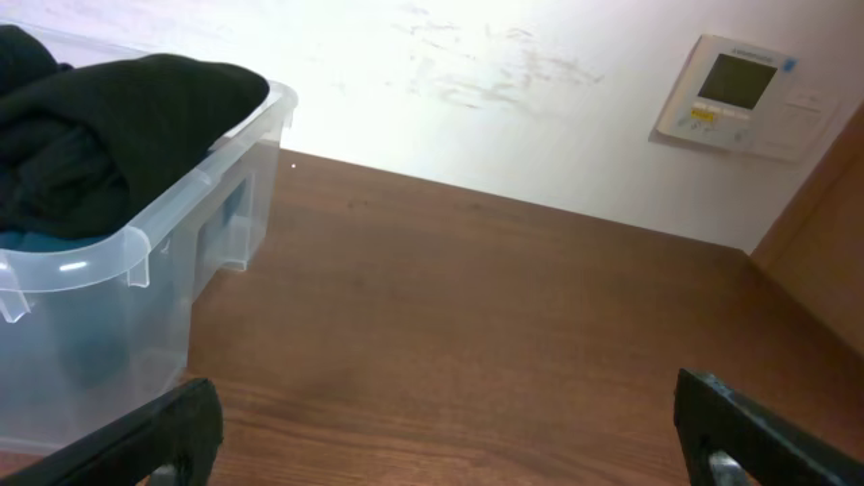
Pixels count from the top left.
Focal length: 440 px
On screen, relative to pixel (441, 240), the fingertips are lower.
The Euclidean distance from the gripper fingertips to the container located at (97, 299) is 15.2 cm.
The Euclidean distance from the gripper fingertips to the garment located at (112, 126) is 20.5 cm.
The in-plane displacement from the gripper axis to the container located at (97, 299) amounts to 13.1 cm to the left and 2.1 cm down.
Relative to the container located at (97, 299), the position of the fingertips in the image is lower.
